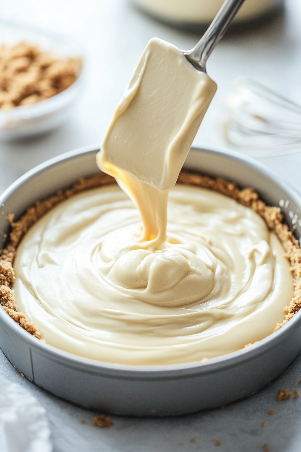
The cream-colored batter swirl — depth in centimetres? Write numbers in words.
Fifty-two centimetres.
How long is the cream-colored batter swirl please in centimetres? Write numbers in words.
Nineteen centimetres.
